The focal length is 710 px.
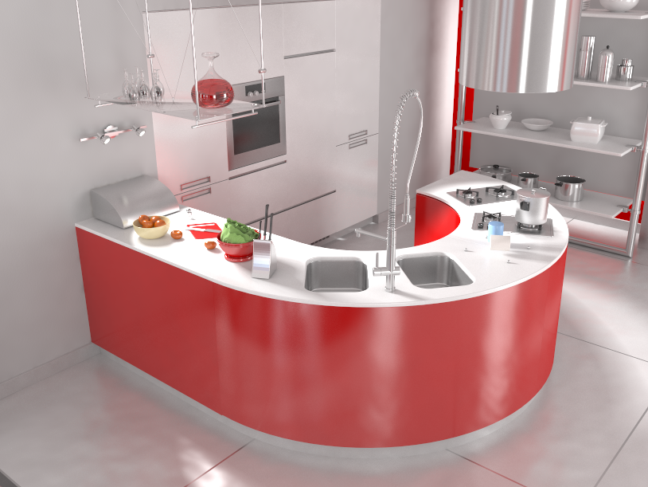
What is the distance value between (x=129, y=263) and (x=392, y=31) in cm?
336

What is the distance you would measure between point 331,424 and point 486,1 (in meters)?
2.31

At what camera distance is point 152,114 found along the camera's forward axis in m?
4.39

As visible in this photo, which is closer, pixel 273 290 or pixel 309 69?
pixel 273 290

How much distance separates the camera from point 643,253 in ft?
19.4

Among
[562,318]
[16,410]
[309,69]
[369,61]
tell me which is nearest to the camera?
[16,410]

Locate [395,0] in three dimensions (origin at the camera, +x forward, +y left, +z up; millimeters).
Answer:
(6008, -614, 2091)

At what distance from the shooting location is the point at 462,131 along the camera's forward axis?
6.50 m

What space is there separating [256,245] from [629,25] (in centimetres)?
394

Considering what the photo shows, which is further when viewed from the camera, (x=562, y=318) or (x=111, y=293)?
(x=562, y=318)

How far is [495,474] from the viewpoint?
11.2 feet

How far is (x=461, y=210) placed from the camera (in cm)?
432

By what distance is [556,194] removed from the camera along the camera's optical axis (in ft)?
19.6

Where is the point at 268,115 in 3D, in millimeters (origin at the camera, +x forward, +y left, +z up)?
(5172, 406, 942)

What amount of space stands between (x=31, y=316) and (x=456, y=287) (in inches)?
95.9

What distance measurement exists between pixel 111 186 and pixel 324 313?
1.77 metres

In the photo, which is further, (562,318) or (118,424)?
(562,318)

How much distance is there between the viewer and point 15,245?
3.91 m

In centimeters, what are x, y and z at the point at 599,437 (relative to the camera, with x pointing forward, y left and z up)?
(367, -143, -101)

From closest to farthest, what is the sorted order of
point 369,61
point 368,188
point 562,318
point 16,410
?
point 16,410, point 562,318, point 369,61, point 368,188

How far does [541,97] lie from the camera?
6.24 m

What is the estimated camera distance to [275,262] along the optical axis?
349cm

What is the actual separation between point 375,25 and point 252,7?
1.43 meters
